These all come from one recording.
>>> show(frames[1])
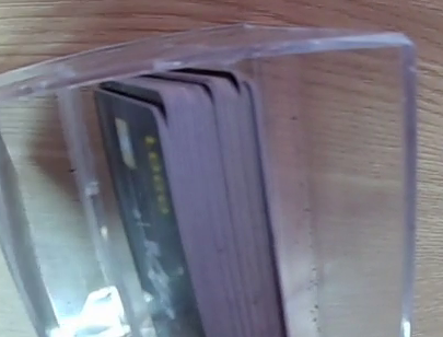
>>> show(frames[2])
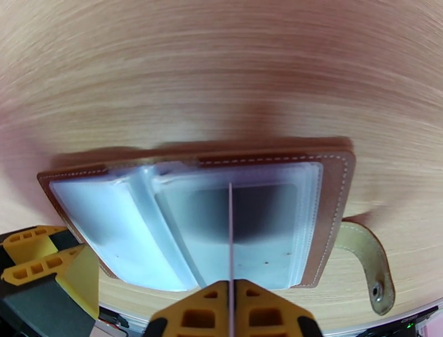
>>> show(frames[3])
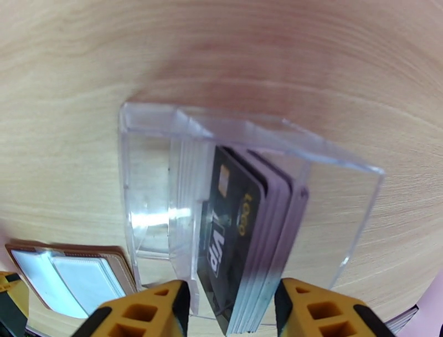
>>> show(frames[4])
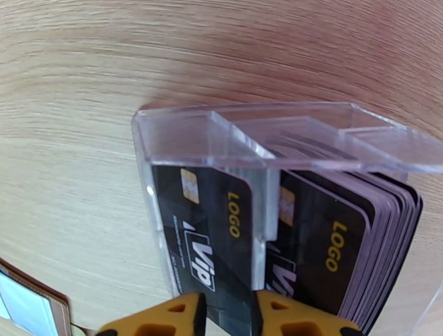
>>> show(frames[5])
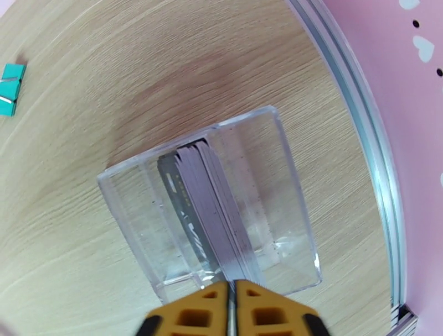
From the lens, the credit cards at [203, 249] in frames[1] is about 8.1 cm away.
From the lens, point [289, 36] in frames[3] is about 10.9 cm away.
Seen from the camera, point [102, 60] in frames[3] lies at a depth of 10.3 cm.
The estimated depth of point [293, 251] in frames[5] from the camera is 17.9 cm.
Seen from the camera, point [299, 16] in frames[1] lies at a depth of 13.7 cm.
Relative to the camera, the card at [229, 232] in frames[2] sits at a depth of 9.4 cm.
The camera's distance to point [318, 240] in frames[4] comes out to 6.9 cm.
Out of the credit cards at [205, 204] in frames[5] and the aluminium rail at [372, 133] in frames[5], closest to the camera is the credit cards.
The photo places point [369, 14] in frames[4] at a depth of 9.0 cm.
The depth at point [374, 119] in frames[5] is 22.0 cm.
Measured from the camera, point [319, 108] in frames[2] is 7.0 cm away.
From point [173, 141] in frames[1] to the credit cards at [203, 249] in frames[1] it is 2.0 cm.
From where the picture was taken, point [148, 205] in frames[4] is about 12.9 cm away.
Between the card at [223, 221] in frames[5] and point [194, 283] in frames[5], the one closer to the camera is the card at [223, 221] in frames[5].
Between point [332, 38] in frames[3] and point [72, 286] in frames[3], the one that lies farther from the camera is point [72, 286] in frames[3].
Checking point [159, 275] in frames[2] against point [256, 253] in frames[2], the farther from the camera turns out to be point [159, 275] in frames[2].
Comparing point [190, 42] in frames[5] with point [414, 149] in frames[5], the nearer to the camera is point [190, 42] in frames[5].
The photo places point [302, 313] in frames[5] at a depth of 6.1 cm.
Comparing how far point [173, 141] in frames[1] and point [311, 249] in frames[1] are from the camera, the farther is point [311, 249] in frames[1].
